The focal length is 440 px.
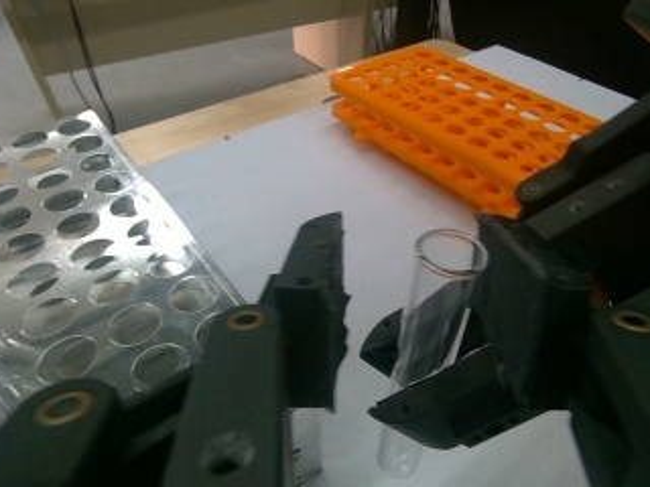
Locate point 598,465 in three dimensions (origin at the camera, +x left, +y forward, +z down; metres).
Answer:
(-0.043, 0.066, 0.035)

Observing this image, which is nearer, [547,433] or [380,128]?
[547,433]

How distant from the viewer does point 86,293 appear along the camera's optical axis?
0.183 metres

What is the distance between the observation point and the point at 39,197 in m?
0.229

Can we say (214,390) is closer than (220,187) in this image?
Yes

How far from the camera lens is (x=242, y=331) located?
0.232 feet

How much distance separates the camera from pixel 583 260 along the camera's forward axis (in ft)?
0.357

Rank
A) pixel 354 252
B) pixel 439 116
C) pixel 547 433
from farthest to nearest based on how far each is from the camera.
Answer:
pixel 439 116, pixel 354 252, pixel 547 433

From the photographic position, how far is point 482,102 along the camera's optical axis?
0.349 meters

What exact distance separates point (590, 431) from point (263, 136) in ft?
1.225

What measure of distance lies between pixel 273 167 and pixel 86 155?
0.147 meters

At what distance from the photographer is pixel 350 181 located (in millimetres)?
356

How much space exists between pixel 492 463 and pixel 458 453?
1.6 cm

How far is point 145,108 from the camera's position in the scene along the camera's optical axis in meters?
1.853

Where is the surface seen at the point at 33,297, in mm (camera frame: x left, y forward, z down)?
(114, 183, 21)

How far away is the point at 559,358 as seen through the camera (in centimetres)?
7.3

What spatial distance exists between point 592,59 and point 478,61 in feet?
2.335
